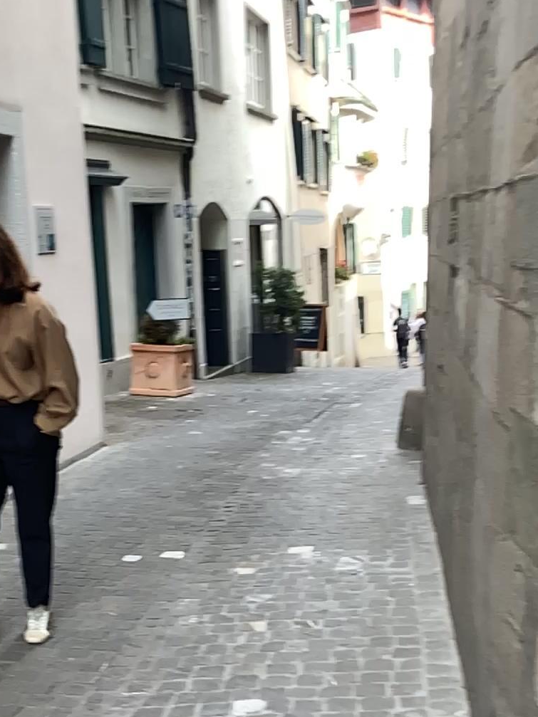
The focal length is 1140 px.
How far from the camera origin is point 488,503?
2.83 metres

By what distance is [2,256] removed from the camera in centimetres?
430

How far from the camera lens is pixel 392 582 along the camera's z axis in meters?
4.85

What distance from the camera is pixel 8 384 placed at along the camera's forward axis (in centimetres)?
416

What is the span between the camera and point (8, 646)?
13.7ft

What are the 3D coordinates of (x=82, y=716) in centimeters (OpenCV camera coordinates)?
(-60, 115, 359)

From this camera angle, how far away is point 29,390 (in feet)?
13.6

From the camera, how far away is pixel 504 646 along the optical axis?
2.67 meters

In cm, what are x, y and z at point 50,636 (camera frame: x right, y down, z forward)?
(-85, 107, 436)

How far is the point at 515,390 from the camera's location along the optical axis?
2.70 metres

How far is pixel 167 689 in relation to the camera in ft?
12.4
